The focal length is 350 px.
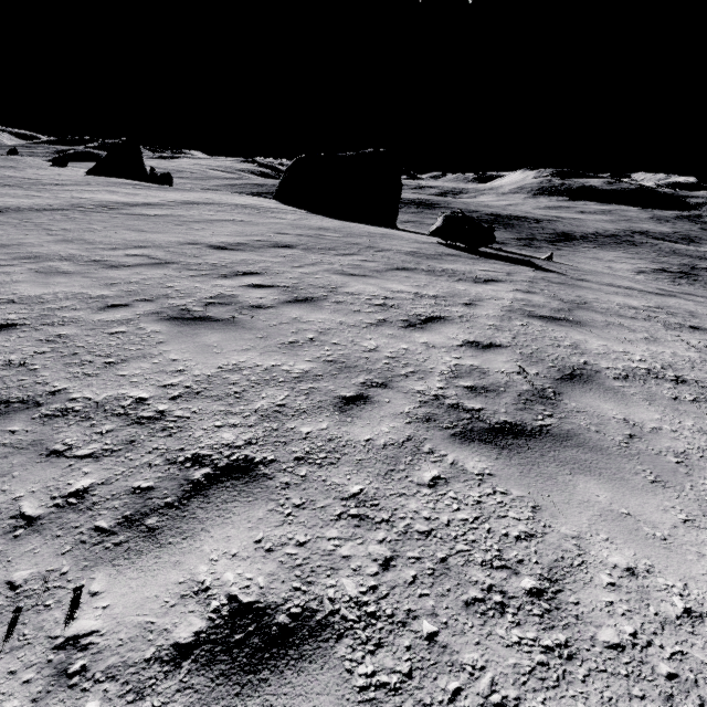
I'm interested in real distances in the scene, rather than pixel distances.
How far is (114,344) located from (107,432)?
1.74 meters

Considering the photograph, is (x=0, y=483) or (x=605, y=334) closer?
(x=0, y=483)

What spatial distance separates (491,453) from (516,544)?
824 mm

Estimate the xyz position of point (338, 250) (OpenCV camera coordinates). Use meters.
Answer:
(-0.48, -3.31, 11.31)

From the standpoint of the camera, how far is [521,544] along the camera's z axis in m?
2.10

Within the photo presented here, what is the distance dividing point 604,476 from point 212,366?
3680 millimetres

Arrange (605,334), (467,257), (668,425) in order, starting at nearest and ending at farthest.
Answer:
(668,425) → (605,334) → (467,257)

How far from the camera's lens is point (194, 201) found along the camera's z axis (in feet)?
74.2

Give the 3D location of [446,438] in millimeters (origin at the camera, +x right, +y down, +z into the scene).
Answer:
(785, 711, 2973)

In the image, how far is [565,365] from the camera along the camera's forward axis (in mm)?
4449

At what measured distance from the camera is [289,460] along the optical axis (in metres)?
2.61

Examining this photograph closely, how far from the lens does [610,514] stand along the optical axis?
2.37 metres

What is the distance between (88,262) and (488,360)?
8383mm

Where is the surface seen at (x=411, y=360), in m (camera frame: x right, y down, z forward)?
(0.69, 0.09, 4.23)

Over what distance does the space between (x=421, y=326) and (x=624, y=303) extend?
6.26 m

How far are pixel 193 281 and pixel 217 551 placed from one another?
5856 millimetres

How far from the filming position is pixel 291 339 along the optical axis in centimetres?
453

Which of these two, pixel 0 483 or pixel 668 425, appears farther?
pixel 668 425

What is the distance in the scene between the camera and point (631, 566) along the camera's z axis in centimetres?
202

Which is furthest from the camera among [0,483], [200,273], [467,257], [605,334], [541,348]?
[467,257]

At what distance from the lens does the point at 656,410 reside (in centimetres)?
364

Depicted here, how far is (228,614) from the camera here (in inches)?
65.3
